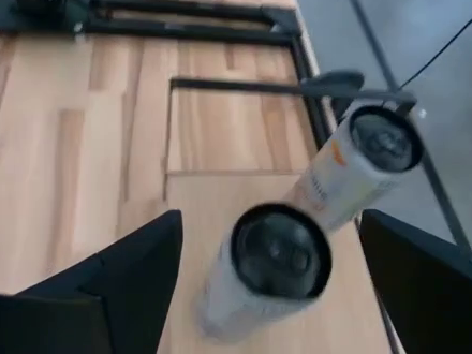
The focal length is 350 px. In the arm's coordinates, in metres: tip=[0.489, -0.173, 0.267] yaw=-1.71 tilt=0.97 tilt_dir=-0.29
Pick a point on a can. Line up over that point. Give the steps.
Can: at (372, 149)
Where the gripper would land: (229, 289)
Error right in the picture ≈ 0.089 m
Error up in the picture ≈ 0.088 m
Picture right, in the arm's axes = (cos(yaw), sin(yaw)) = (cos(-1.71), sin(-1.71)) = (-0.139, -0.990)
Picture up, in the arm's axes = (-sin(yaw), cos(yaw)) = (0.990, -0.139)
Move = error right · picture right + error up · picture up = 0.089 · (-0.139, -0.990) + 0.088 · (0.990, -0.139) = (0.075, -0.100) m
Target = tip + move = (0.489, -0.173) + (0.075, -0.100) = (0.564, -0.273) m
Length of the move = √(0.075² + (-0.100)²) = 0.125 m
Lined up before the move (within 0.02 m)? 0.125 ≥ 0.02, so no
